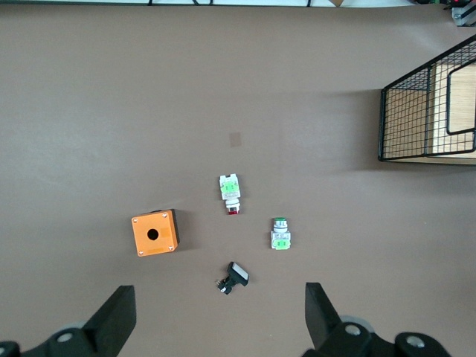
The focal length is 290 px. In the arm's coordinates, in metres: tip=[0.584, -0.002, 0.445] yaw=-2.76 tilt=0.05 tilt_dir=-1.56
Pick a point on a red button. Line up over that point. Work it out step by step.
Red button: at (230, 194)
Spot straight below the gripper: (231, 204)
Gap right in the picture ≈ -0.004 m
Gap up in the picture ≈ 0.020 m
Picture right, in the arm's axes = (cos(yaw), sin(yaw)) = (cos(-2.76), sin(-2.76)) = (-0.928, -0.372)
Picture up, in the arm's axes = (-sin(yaw), cos(yaw)) = (0.372, -0.928)
Move = gap right · picture right + gap up · picture up = -0.004 · (-0.928, -0.372) + 0.020 · (0.372, -0.928) = (0.011, -0.017) m
Target = tip + move = (0.584, -0.002) + (0.011, -0.017) = (0.595, -0.019) m
Length of the move = √(0.011² + (-0.017)²) = 0.02025 m
Lined up before moving (within 0.02 m)? 0.02025 ≥ 0.02, so no
